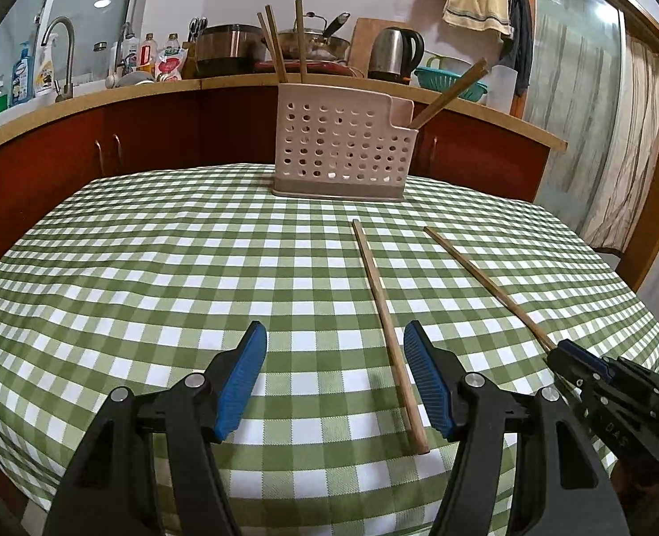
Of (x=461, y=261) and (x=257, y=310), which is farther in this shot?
(x=461, y=261)

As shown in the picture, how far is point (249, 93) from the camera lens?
669 millimetres

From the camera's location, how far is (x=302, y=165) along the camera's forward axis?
32.1 centimetres

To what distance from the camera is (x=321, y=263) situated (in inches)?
9.10

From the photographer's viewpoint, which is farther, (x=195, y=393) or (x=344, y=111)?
(x=344, y=111)

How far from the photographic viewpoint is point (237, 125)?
2.422ft

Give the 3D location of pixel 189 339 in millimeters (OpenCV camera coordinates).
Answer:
(-87, 45, 150)

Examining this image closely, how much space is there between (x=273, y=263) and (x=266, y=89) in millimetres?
675

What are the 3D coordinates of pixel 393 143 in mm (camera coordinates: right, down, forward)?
(80, -157, 314)

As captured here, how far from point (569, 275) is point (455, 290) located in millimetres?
218

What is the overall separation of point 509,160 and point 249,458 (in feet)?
2.586

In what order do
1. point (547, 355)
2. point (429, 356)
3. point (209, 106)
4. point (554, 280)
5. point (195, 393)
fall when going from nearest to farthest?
point (195, 393) → point (429, 356) → point (547, 355) → point (554, 280) → point (209, 106)

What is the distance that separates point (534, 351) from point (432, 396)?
15.1cm

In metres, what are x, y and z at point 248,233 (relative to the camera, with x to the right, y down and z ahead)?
(-0.079, -0.034, 0.260)

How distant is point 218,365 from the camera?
8.8 cm

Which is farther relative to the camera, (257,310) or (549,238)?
(549,238)

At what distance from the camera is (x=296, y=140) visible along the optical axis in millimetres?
301

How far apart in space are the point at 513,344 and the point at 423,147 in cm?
60.4

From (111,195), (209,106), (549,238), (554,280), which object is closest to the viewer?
(554,280)

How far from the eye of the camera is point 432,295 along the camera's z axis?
0.210m

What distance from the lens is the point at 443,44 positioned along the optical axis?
81.2 centimetres

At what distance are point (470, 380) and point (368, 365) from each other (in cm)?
8.4

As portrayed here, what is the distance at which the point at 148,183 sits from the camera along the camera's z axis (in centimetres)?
35.8
